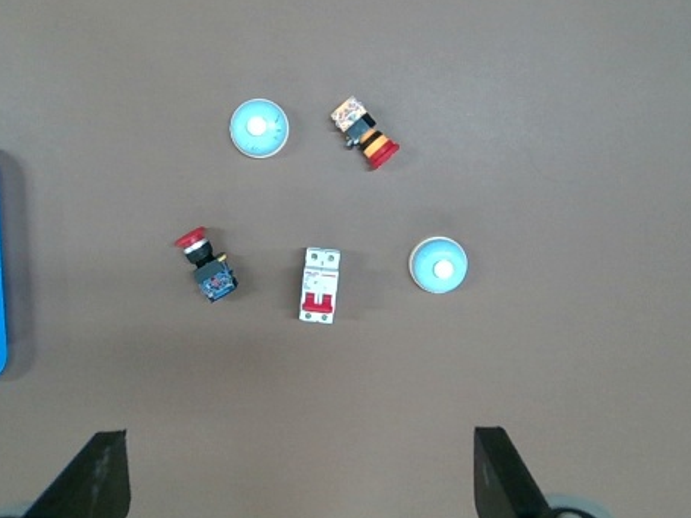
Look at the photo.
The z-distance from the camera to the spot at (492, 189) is 25.9 in.
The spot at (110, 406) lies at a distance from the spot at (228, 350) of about 6.0 in.
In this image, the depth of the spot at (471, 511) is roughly 28.0 in.
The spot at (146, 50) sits 24.8 in from the camera.
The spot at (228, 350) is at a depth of 26.6 in.
